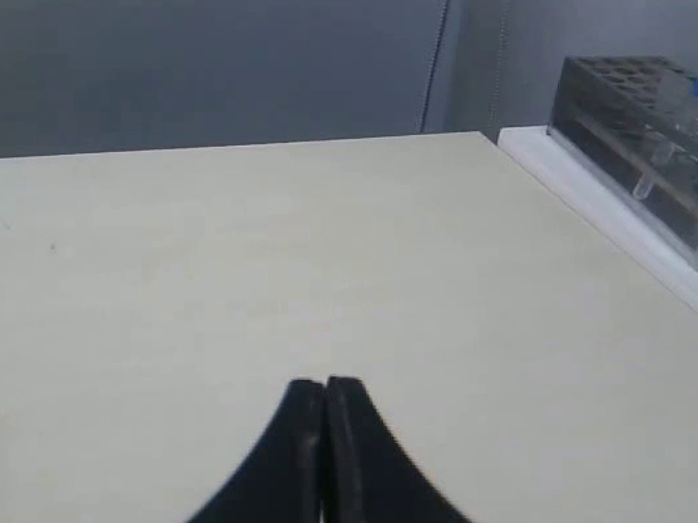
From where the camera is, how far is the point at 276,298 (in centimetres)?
45.5

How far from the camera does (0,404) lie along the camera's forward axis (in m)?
0.36

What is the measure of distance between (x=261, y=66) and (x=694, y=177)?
1.891 feet

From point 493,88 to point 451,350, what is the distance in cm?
72.7

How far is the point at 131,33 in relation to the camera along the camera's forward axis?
2.616ft

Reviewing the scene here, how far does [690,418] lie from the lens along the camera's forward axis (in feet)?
1.26

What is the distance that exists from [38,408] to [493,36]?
86.1 centimetres

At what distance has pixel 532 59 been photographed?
0.94 metres

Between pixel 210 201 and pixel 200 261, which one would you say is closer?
pixel 200 261

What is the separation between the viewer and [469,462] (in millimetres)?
347

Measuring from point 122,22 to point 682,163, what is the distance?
64.1 cm

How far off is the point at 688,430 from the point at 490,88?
0.76 meters

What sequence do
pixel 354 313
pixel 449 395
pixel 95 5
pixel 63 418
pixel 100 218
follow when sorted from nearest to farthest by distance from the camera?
1. pixel 63 418
2. pixel 449 395
3. pixel 354 313
4. pixel 100 218
5. pixel 95 5

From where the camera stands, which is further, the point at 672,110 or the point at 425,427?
the point at 672,110

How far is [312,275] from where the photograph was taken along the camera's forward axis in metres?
0.48

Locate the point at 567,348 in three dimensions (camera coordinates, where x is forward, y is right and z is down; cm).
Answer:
(42.9, 14.2, 5.6)

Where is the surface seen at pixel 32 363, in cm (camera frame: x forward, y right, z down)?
(38.9, -19.1, 6.2)

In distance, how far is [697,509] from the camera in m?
0.33

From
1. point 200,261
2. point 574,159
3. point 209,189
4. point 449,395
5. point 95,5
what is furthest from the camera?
point 95,5

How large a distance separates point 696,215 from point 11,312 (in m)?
0.49

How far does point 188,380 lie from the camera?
1.260 feet

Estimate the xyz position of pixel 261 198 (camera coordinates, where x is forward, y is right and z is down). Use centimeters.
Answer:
(57.6, -7.8, -5.7)
